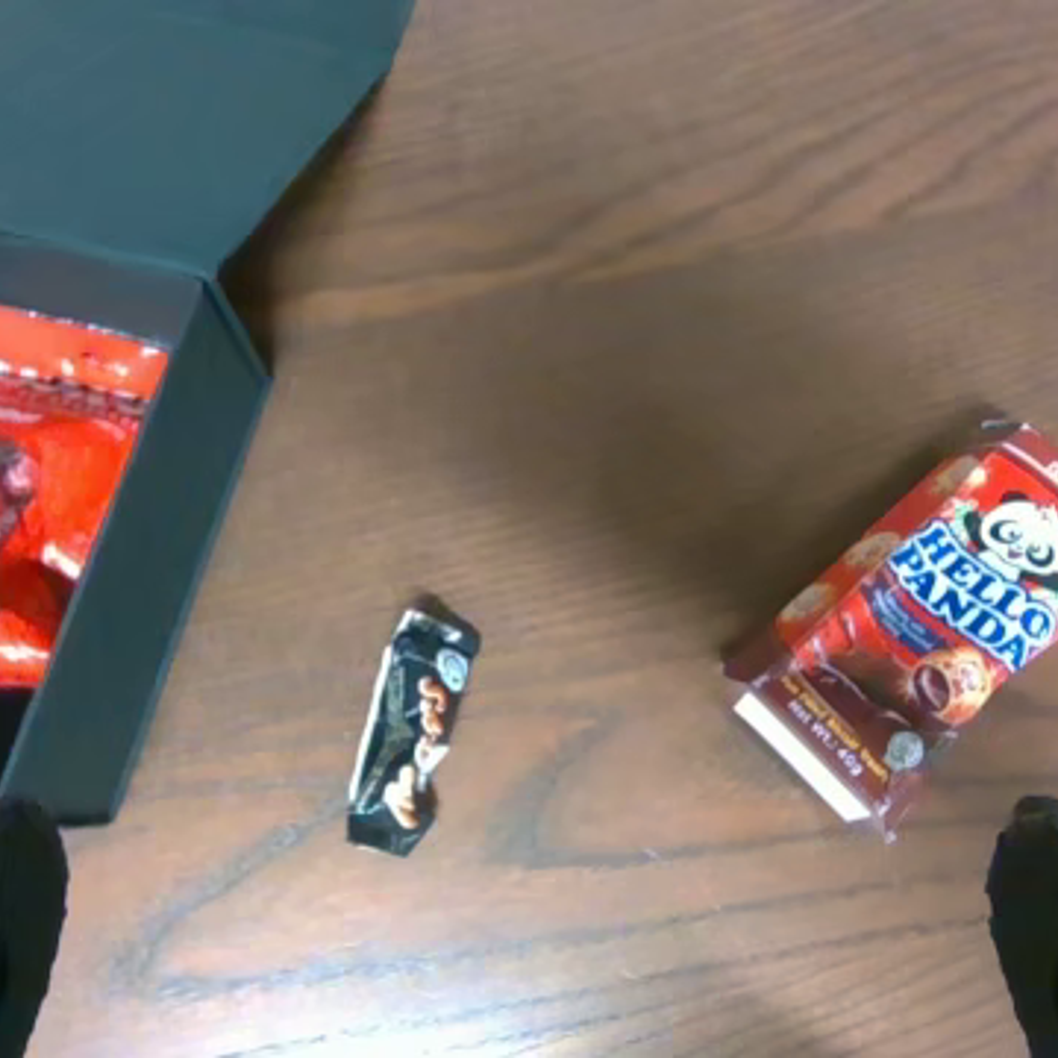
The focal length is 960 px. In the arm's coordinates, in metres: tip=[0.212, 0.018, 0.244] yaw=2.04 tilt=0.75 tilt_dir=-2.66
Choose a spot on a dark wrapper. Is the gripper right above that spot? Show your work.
Dark wrapper: at (430, 650)
Going straight down, the gripper lands at: (528, 853)
Error right in the picture ≈ -0.036 m
Error up in the picture ≈ 0.068 m
Picture right, in the arm's axes = (cos(yaw), sin(yaw)) = (cos(2.04), sin(2.04)) = (-0.452, 0.892)
Picture up, in the arm's axes = (-sin(yaw), cos(yaw)) = (-0.892, -0.452)
Move = error right × picture right + error up × picture up = -0.036 × (-0.452, 0.892) + 0.068 × (-0.892, -0.452) = (-0.044, -0.063) m
Target = tip + move = (0.212, 0.018) + (-0.044, -0.063) = (0.168, -0.045) m
Distance to move = √((-0.044)² + (-0.063)²) = 0.077 m
Lined up (within 0.02 m)? 0.077 ≥ 0.02, so no
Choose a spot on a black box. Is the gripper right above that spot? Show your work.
Black box: at (39, 157)
Going straight down, the gripper lands at: (528, 853)
Error right in the picture ≈ -0.175 m
Error up in the picture ≈ 0.231 m
Picture right, in the arm's axes = (cos(yaw), sin(yaw)) = (cos(2.04), sin(2.04)) = (-0.452, 0.892)
Picture up, in the arm's axes = (-sin(yaw), cos(yaw)) = (-0.892, -0.452)
Move = error right × picture right + error up × picture up = -0.175 × (-0.452, 0.892) + 0.231 × (-0.892, -0.452) = (-0.127, -0.261) m
Target = tip + move = (0.212, 0.018) + (-0.127, -0.261) = (0.085, -0.243) m
Distance to move = √((-0.127)² + (-0.261)²) = 0.290 m
Lined up (within 0.02 m)? 0.290 ≥ 0.02, so no
